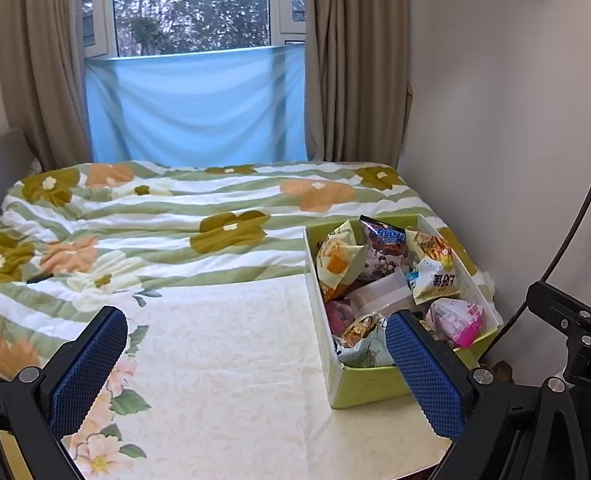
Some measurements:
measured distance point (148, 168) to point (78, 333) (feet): 3.2
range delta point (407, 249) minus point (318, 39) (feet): -2.6
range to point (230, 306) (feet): 1.9
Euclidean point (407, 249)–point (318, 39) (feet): 4.1
